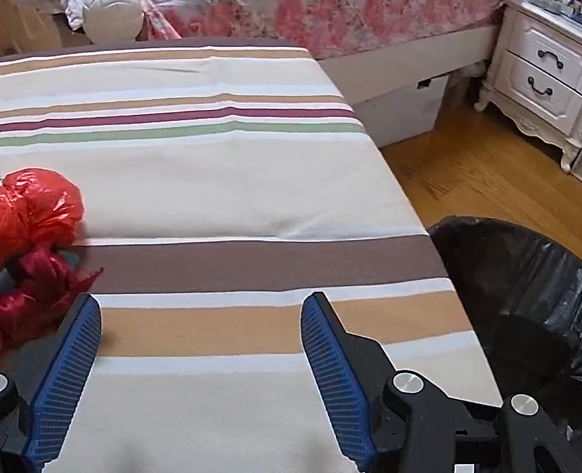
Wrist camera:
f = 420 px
> Work out how far the spot at pixel 156,189 is from the camera's viewpoint. Round it.
9 in, roughly.
> In terms of distance to the camera, which is greater: the spot at pixel 164,414 or the spot at pixel 479,143?
I'd go with the spot at pixel 479,143.
> Compute the norm of the vector from the spot at pixel 1,287 to the spot at pixel 479,143. Round it.
About 67 in.
> Please tell me whether the spot at pixel 1,287 or the spot at pixel 546,49 is farther from the camera.
That's the spot at pixel 546,49.
> Roughly how much farther back than the spot at pixel 247,403 is the spot at pixel 425,123? Round it.
That's about 52 in.
